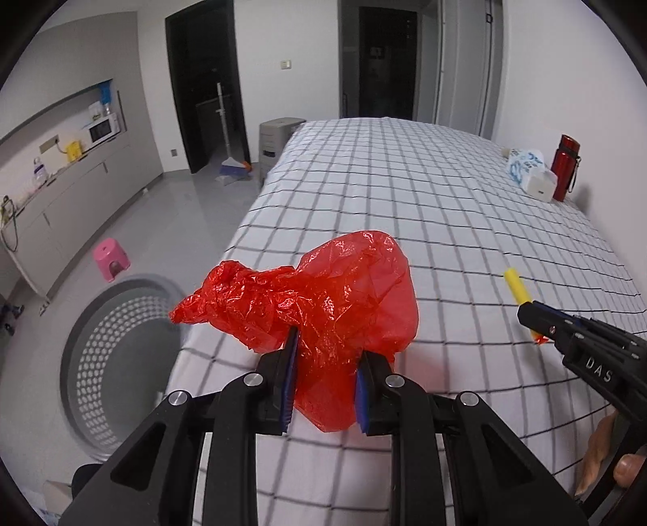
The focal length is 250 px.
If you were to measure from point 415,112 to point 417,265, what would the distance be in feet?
11.090

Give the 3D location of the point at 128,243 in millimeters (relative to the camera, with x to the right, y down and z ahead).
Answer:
(-1625, -226, 1573)

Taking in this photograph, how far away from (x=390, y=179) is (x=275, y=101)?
204.1cm

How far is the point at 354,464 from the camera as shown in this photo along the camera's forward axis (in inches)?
5.12

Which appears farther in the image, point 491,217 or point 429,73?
point 429,73

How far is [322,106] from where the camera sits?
183.5cm

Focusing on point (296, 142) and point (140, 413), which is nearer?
point (140, 413)

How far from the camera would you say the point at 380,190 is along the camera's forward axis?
38.4cm

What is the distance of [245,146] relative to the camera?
86.36 inches

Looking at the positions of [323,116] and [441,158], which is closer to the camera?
[441,158]

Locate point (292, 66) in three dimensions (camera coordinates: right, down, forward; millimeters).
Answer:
(-268, -1749, 1573)

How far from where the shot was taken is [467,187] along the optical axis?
408mm

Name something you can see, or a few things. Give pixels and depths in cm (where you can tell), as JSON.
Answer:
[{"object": "pink stool", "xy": [110, 259]}, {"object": "checked table", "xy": [405, 183], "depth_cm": 40.9}, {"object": "crumpled red bag", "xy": [324, 296], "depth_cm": 10.7}, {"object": "perforated grey bin", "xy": [118, 361]}]

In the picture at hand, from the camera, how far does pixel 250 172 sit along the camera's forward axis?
2.244 metres

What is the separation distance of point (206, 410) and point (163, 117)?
3124 mm

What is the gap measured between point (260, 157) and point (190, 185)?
3.487 feet

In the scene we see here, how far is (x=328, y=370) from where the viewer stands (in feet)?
0.312

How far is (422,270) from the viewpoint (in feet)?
0.843
